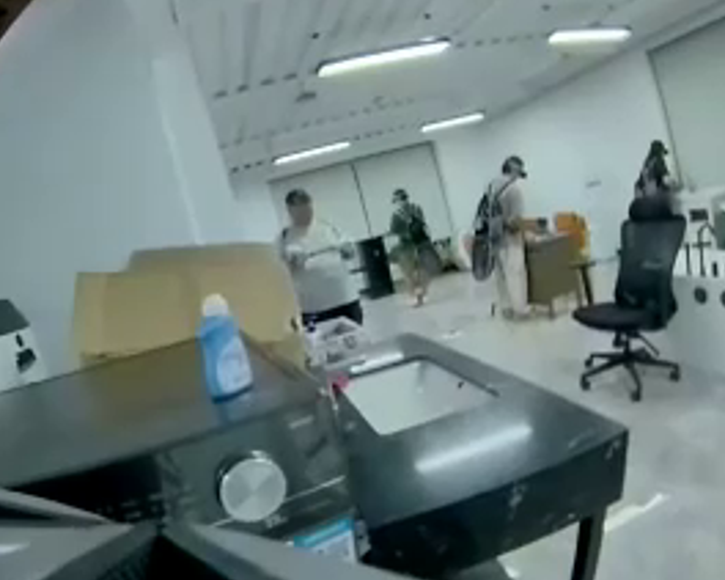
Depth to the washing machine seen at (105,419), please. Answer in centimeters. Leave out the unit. 39.7
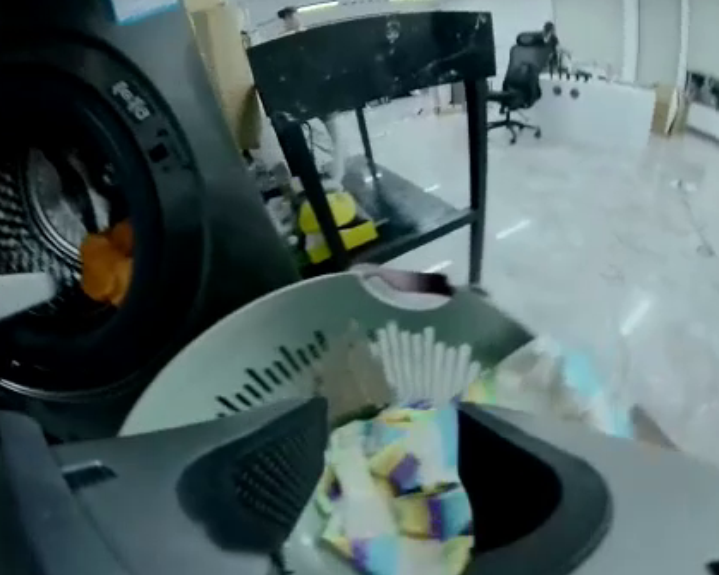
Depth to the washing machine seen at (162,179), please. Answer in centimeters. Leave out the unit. 24.7
